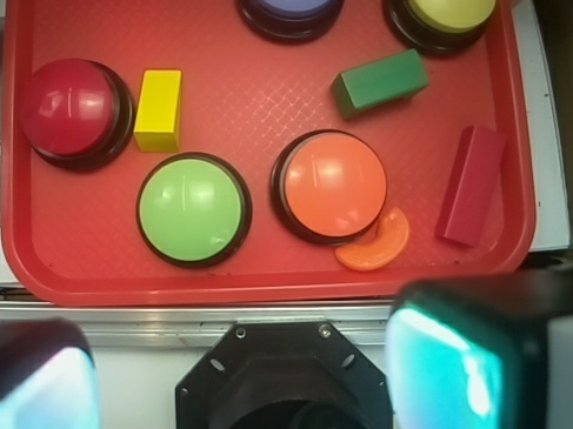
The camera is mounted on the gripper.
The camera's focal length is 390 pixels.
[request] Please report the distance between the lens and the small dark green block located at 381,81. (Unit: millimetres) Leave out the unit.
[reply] 281
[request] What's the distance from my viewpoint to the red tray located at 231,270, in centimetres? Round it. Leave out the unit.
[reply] 29
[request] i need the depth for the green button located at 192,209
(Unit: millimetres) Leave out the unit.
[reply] 261
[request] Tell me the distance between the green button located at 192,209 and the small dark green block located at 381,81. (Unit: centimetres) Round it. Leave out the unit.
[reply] 16
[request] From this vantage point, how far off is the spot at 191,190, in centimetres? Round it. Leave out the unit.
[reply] 26
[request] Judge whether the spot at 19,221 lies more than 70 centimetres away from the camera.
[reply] No.
